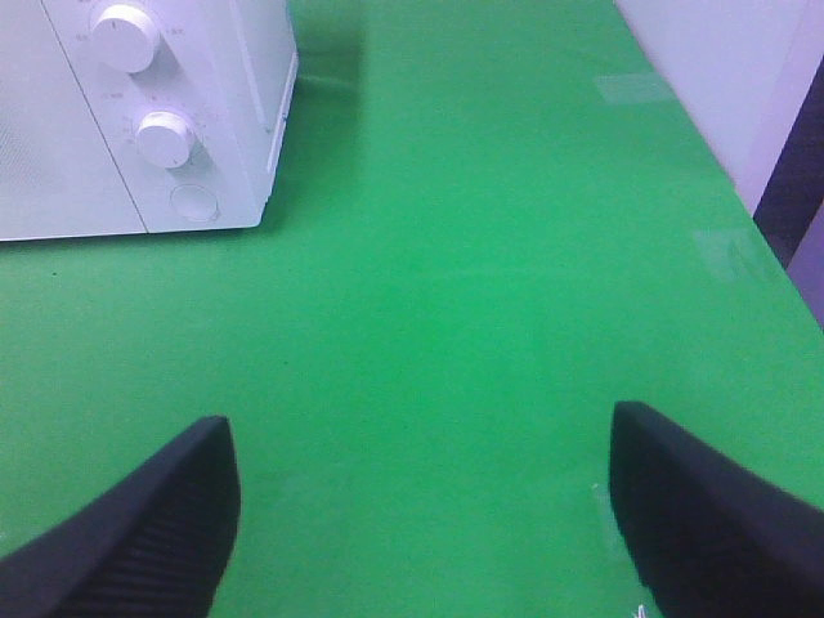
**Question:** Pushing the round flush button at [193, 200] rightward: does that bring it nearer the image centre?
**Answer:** yes

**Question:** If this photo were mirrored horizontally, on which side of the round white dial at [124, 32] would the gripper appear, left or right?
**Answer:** left

